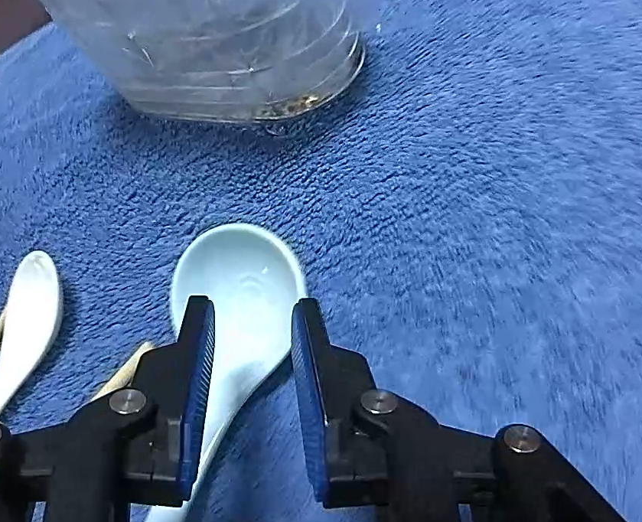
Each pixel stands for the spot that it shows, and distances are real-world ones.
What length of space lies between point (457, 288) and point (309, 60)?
0.10m

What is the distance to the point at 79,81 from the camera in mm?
272

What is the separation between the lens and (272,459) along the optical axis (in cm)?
13.6

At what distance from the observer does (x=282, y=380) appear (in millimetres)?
145

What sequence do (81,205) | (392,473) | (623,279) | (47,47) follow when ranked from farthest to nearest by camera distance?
1. (47,47)
2. (81,205)
3. (623,279)
4. (392,473)

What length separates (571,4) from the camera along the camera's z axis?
0.18 meters

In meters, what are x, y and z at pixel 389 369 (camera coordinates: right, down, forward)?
(0.021, 0.033, 0.140)

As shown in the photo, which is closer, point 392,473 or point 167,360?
point 392,473

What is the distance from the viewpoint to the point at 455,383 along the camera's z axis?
13.2 centimetres

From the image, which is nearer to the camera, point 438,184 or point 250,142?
point 438,184

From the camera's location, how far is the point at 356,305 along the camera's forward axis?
0.15 meters

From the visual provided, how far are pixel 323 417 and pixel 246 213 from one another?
0.11m

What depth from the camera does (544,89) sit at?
0.547ft

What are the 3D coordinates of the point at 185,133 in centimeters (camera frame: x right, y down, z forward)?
(-6.4, -6.0, 21.3)

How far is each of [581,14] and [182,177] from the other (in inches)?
8.07

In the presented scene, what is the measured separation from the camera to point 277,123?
19.9 centimetres

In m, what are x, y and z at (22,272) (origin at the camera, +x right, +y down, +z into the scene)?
(-0.129, 0.009, 0.178)

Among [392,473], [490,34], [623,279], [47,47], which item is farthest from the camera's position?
[47,47]

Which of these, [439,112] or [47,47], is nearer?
[439,112]

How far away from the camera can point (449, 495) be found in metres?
0.06

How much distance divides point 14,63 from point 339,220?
36.4 centimetres

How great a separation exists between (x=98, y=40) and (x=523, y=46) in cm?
19.1

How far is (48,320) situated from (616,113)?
0.788 ft
